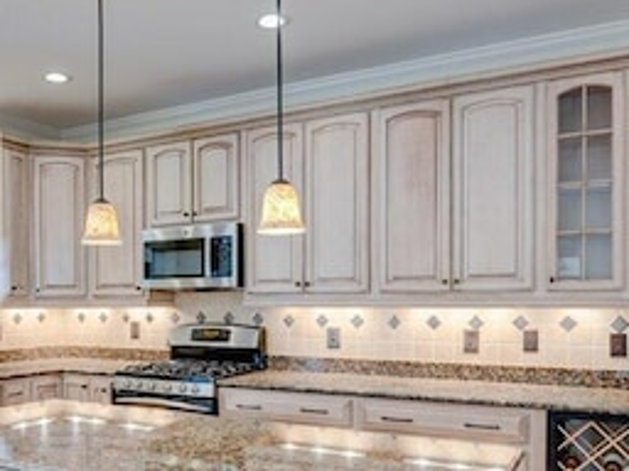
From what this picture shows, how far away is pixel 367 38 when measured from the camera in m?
3.73

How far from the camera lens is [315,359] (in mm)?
4204

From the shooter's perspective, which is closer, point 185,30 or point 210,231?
point 185,30

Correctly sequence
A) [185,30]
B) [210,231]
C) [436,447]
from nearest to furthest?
1. [436,447]
2. [185,30]
3. [210,231]

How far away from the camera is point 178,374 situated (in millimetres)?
3900

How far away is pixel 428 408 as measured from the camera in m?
3.29

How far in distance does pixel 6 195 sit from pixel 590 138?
3520 mm

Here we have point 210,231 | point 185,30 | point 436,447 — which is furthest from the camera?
point 210,231

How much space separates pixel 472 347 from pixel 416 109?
4.37 feet

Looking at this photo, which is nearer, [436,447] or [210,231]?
[436,447]

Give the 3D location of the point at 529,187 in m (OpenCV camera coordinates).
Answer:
(1.01, -0.21, 3.47)

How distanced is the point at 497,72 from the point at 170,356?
8.76 feet

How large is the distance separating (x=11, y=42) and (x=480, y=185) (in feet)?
8.35

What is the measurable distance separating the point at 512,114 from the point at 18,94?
3.05m

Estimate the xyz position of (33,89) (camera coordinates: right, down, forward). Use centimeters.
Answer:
(-184, -93, 432)

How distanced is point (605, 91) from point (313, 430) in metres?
2.17

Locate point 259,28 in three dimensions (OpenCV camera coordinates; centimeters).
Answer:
(-31, -103, 354)

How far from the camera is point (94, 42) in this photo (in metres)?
3.62

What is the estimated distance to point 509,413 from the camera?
316 cm

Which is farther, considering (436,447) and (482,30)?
(482,30)

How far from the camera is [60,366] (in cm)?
445

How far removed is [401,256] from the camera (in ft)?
12.2

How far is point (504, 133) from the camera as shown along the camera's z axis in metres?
3.54
